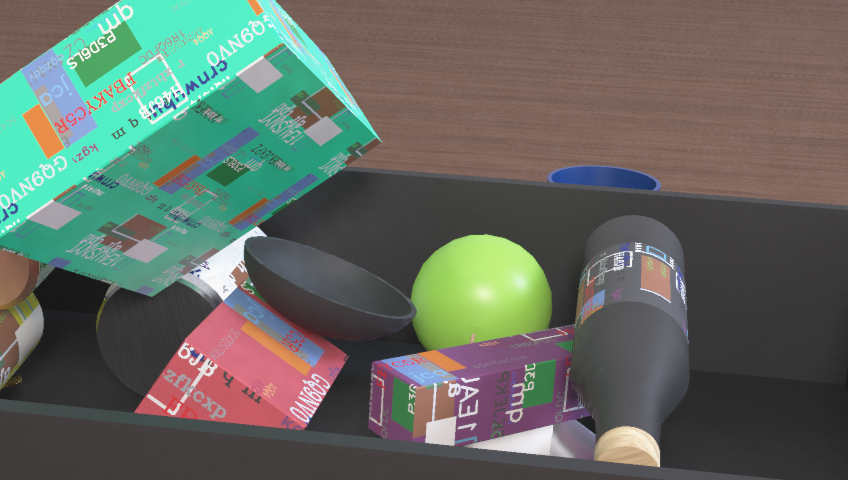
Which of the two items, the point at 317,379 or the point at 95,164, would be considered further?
the point at 317,379

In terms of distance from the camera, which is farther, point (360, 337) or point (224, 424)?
point (360, 337)

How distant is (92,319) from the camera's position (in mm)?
1010

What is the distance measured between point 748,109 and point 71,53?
1.171 m

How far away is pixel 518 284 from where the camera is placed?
2.754 ft

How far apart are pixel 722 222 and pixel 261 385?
35.9 cm

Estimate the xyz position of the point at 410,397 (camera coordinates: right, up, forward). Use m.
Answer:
(-0.007, -0.081, 0.758)

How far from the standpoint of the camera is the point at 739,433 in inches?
34.53

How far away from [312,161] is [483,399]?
15.8 cm

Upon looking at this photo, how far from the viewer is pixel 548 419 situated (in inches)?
32.07

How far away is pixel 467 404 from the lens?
2.549 ft

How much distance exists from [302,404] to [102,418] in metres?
0.137

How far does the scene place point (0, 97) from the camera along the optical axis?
2.185ft

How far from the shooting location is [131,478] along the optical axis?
603mm

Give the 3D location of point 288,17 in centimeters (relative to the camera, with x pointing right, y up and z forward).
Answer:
(-7.0, 11.6, 76.5)

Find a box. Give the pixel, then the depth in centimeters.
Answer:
(476,390), 77.8 centimeters

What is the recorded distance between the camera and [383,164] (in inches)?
55.99

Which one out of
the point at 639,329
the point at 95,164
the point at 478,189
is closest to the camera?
the point at 95,164
